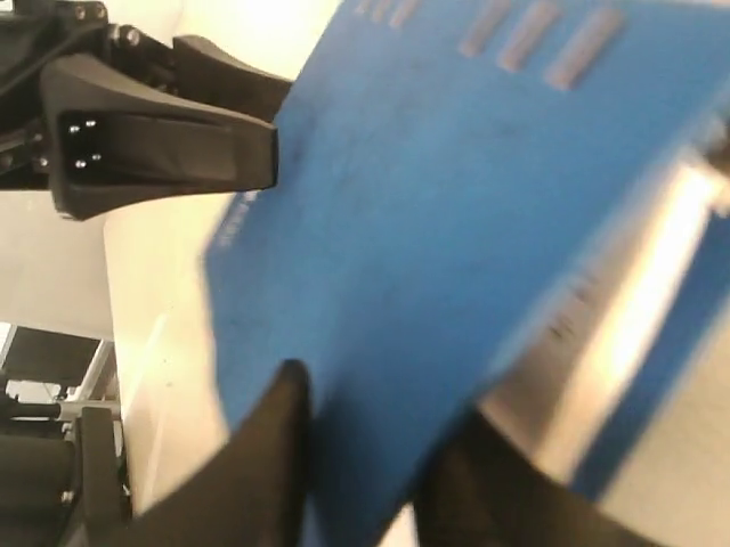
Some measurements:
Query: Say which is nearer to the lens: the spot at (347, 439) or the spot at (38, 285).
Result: spot at (347, 439)
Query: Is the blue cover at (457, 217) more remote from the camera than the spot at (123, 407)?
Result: No.
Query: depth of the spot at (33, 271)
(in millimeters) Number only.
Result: 800
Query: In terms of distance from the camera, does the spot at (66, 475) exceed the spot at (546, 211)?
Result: Yes.
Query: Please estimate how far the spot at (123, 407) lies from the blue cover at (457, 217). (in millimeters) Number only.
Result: 456
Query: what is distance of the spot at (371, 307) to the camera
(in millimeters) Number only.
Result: 106
